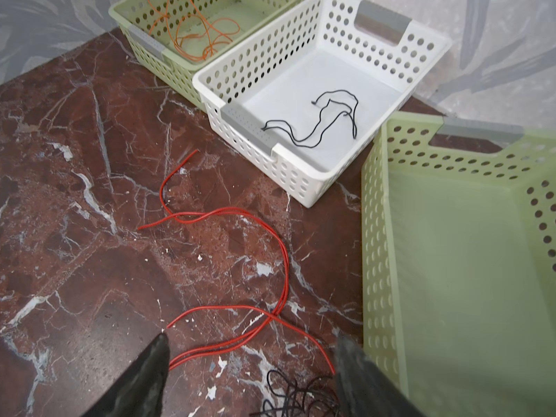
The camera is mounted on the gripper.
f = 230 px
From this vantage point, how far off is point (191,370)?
8.9in
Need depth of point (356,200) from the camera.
12.9in
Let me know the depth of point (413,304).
10.8in
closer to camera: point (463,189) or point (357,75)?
Point (463,189)
